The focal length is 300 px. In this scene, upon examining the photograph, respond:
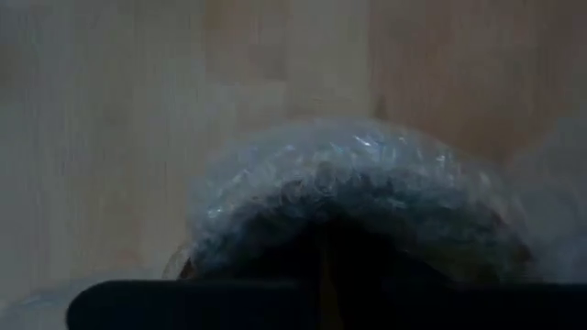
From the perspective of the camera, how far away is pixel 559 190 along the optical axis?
0.157 m

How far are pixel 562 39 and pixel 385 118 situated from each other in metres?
0.095

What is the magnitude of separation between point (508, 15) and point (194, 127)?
0.546 ft

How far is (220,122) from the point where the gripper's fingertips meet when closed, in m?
0.076

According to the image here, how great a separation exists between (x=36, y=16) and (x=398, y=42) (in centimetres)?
17.9

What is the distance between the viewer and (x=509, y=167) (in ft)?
0.510

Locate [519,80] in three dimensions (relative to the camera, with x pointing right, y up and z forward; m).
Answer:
(0.115, 0.044, 0.149)

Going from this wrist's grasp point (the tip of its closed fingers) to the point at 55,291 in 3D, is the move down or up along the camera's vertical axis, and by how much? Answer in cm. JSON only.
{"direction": "down", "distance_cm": 5.1}

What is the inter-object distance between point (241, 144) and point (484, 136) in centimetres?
12.6

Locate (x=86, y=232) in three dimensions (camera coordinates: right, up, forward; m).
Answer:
(-0.113, -0.036, 0.159)

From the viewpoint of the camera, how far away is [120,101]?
15.0cm

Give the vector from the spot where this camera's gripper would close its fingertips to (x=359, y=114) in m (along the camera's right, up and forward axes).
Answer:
(0.023, 0.045, 0.042)

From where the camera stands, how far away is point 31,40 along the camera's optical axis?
146 mm

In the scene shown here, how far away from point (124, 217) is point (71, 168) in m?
0.037

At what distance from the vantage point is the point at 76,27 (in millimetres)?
145

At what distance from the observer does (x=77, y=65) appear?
5.80 inches

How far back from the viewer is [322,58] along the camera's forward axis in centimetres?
14.7

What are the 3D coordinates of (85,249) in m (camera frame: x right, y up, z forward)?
(-0.114, -0.046, 0.161)

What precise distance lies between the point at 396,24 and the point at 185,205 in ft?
0.466

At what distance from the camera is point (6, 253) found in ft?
0.528

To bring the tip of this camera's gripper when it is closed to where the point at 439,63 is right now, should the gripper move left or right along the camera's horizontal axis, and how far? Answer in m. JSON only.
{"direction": "right", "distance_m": 0.063}

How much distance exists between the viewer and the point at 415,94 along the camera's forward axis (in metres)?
0.150
